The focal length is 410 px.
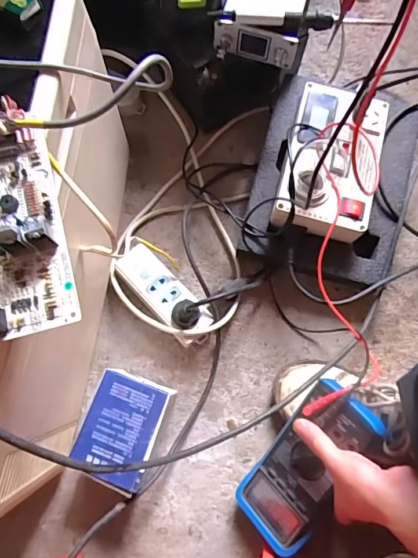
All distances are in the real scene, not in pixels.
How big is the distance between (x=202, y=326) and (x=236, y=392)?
105 mm

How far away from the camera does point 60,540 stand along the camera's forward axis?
0.530m

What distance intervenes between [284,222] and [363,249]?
0.116 m

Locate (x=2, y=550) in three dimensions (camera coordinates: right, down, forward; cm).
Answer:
(-25.2, 33.2, 51.7)

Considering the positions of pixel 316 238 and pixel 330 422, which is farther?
pixel 316 238

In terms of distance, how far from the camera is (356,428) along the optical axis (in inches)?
17.42

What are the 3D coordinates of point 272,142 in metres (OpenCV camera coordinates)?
(0.092, -0.195, 0.588)

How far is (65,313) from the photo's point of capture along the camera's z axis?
287 mm

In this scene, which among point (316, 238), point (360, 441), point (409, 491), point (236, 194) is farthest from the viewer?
point (236, 194)

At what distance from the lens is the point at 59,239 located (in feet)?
0.970

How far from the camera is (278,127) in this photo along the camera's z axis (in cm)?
59.4

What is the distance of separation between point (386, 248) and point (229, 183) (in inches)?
9.69

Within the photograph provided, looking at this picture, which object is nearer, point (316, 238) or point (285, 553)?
point (285, 553)

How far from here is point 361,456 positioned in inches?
16.31

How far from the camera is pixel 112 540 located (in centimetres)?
53.1

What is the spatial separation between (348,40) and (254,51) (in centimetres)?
24.2

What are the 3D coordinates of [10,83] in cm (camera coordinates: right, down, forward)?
(-15.8, -15.6, 33.3)

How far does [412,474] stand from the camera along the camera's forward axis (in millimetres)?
384

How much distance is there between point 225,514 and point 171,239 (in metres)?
0.380

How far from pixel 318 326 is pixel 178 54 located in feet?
1.408

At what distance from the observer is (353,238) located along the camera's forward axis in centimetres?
55.5

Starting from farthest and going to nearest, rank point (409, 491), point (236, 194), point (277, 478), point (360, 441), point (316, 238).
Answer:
point (236, 194), point (316, 238), point (277, 478), point (360, 441), point (409, 491)

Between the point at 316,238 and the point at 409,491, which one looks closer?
the point at 409,491
